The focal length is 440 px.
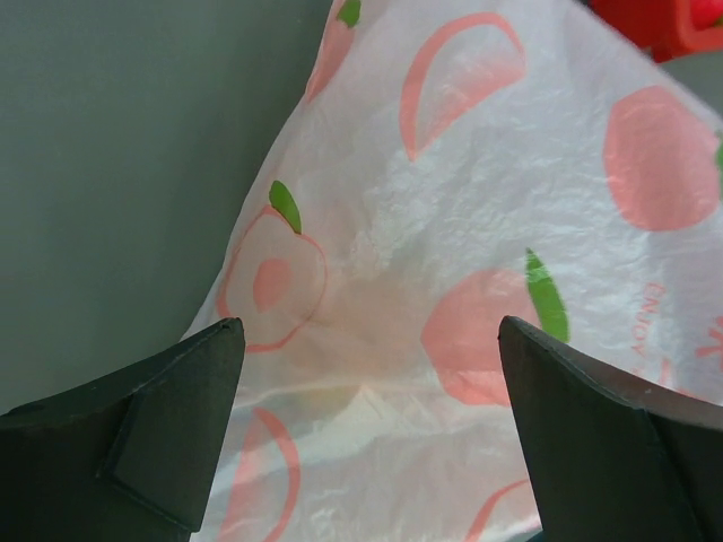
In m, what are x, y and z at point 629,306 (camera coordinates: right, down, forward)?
(0.121, 0.016, 0.201)

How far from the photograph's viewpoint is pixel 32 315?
0.223 meters

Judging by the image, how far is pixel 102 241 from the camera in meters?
0.232

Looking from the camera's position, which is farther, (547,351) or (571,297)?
(571,297)

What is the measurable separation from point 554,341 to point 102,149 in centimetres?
23.3

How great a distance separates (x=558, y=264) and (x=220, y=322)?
0.470ft

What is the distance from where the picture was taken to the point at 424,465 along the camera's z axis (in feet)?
0.623

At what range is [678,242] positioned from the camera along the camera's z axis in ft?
0.665

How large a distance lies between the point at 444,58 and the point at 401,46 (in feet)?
0.061

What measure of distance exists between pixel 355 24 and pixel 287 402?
0.161 meters

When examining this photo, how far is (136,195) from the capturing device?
23.7cm

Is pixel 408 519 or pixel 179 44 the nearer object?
pixel 408 519

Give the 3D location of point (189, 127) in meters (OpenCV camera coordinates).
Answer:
(-0.099, -0.080, 0.244)

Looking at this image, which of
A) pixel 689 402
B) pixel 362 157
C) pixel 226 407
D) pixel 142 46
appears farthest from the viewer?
pixel 142 46

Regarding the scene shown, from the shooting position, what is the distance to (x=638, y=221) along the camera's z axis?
0.203 m

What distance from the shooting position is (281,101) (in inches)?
10.34

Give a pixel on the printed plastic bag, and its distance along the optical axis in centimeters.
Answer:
(475, 226), 18.7 centimeters

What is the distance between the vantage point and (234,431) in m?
0.181
